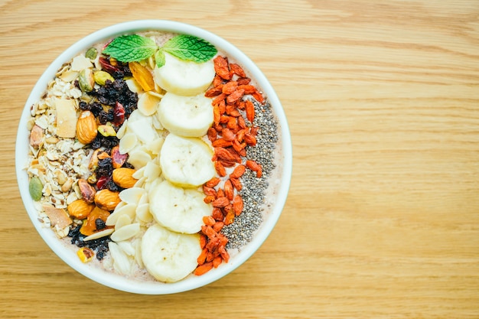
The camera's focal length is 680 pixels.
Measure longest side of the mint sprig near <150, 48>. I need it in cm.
6.5 centimetres.
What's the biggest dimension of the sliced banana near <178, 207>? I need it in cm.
3.8 centimetres.
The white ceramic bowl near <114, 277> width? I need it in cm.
16.3 centimetres.
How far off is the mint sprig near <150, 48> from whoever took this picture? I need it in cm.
40.2 centimetres.
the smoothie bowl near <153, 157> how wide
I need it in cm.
16.2 centimetres.
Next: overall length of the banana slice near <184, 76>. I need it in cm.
3.5 centimetres.
